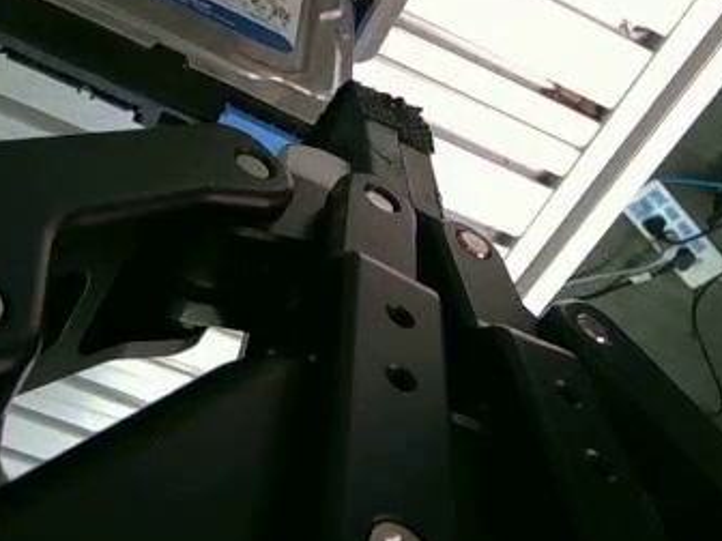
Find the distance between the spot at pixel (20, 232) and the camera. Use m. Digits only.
0.081

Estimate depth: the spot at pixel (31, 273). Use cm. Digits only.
7.7

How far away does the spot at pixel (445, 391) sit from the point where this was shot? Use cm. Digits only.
8.8

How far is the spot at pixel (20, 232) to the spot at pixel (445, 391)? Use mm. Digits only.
45

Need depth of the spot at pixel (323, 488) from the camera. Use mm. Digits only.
70

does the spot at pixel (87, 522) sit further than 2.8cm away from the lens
Yes.

